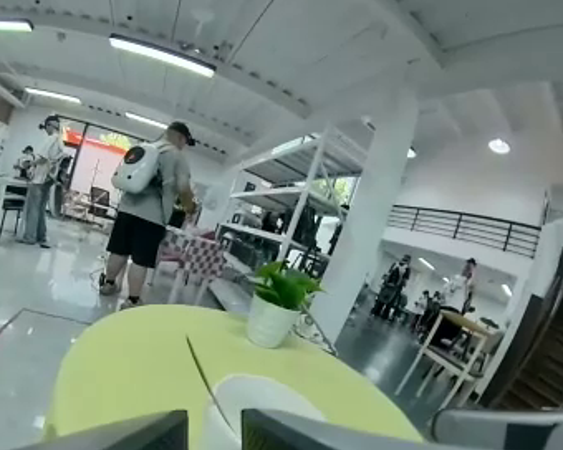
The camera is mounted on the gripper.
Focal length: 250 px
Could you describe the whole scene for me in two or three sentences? A tilted, wide-angle view shows a bright, white-walled indoor space with long ceiling lights, metal shelving and a railed upper level. In the foreground is a yellow-green table with a potted plant and a round white object, with dark gripper jaws at the bottom edge. Several people stand around the room, including one in black shorts wearing a white backpack.
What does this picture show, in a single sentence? It shows a yellow-green table with a small potted plant in a large white room where several people are standing in the background.
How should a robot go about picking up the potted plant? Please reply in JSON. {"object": "potted plant", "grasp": "hold the sides of the white pot", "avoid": "squeezing or pulling the green leaves", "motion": "lift slowly and keep the pot upright"}
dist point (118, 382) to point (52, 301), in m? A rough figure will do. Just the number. 1.7
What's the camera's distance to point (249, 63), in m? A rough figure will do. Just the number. 2.6
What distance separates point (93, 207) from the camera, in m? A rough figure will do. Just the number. 3.6
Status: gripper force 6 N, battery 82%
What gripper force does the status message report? 6 N
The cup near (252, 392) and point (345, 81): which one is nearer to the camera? cup near (252, 392)
